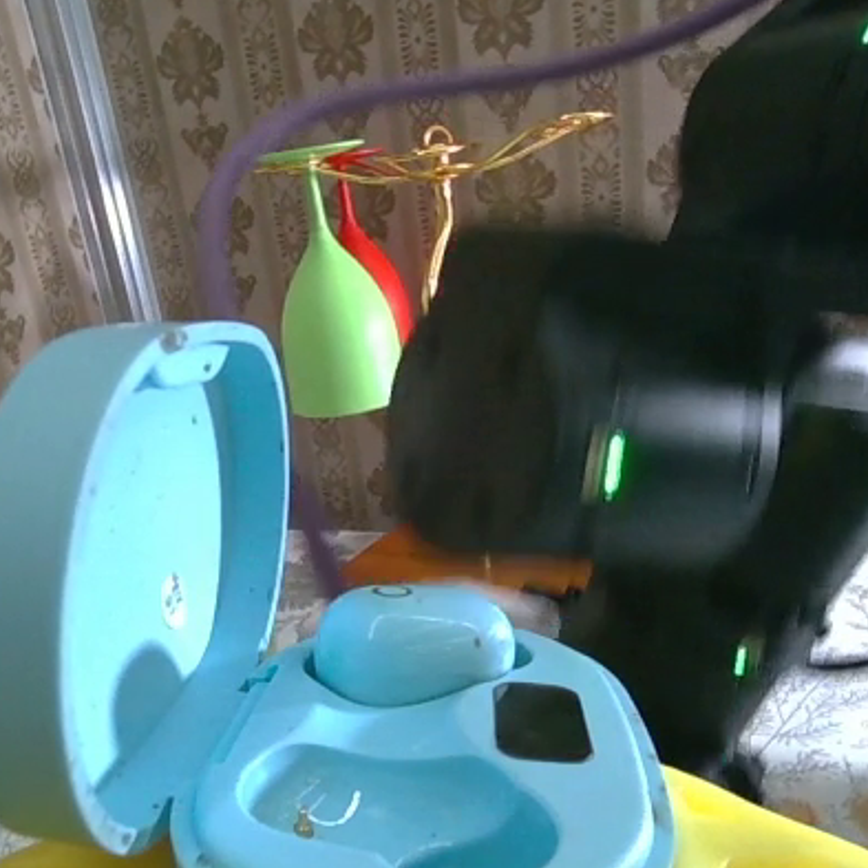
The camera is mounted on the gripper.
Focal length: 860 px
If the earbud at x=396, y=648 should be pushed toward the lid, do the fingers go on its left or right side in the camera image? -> right
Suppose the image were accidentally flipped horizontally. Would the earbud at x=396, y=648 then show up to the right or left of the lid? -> left
